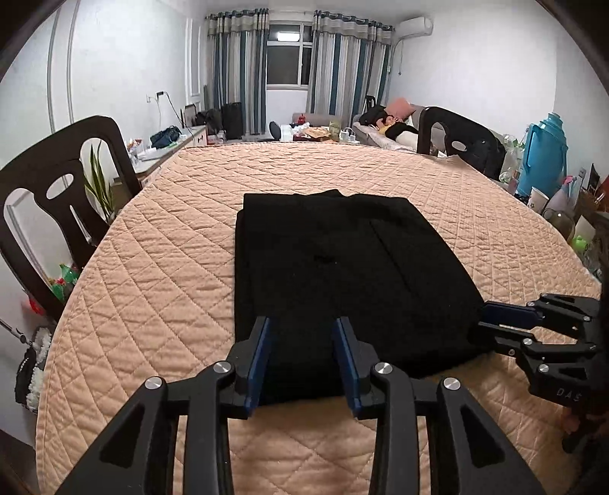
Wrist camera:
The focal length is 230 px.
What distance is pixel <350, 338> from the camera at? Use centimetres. About 9.7 cm
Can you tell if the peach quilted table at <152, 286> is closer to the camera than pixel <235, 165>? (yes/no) Yes
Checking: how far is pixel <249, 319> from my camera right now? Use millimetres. About 142 mm
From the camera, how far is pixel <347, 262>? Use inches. About 6.8 in
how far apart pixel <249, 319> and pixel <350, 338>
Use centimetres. About 7.1 cm
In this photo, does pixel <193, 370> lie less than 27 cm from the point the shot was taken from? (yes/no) Yes
